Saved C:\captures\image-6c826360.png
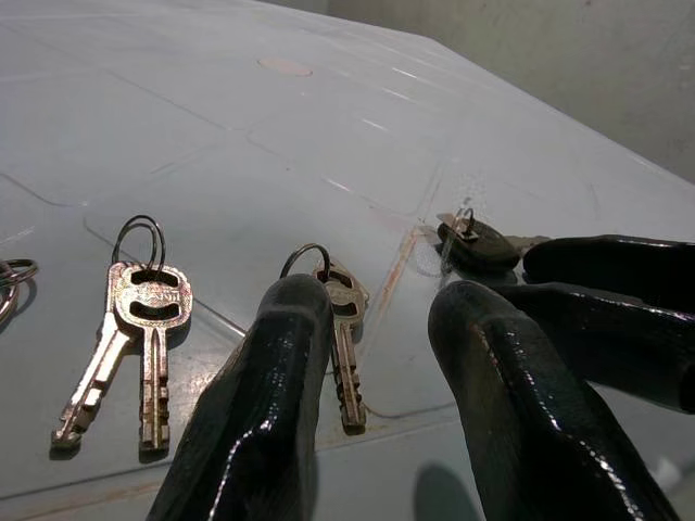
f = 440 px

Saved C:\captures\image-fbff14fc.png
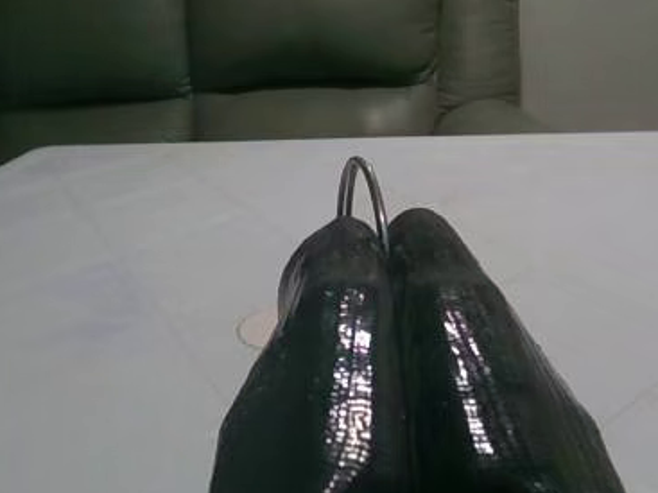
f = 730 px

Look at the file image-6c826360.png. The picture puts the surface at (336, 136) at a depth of 0.282 metres.
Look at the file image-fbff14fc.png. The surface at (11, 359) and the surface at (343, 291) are 0.351 metres apart.
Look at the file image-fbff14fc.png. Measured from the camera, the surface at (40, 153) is 0.856 metres away.
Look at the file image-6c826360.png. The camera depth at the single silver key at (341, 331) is 0.136 metres.
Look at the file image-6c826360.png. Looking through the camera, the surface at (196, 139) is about 0.225 metres away.
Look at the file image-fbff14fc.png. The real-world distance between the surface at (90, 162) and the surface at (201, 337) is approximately 0.500 metres.
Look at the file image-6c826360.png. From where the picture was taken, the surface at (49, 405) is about 0.098 metres away.
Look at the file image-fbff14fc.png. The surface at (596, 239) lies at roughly 0.476 metres from the camera.
